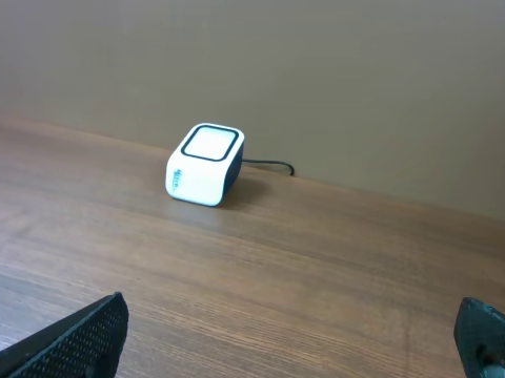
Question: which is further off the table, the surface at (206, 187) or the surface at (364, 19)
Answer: surface at (364, 19)

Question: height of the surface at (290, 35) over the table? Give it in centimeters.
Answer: 24.3

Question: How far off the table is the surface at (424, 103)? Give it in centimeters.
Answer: 17.4

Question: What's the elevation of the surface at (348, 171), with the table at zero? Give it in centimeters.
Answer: 3.0

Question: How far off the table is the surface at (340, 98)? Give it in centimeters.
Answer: 15.8

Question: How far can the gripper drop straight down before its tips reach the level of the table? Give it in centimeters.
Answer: 18.8

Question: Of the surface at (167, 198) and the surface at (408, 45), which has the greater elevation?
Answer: surface at (408, 45)

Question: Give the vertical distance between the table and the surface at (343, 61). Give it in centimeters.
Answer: 21.6

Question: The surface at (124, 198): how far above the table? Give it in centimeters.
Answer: 0.0

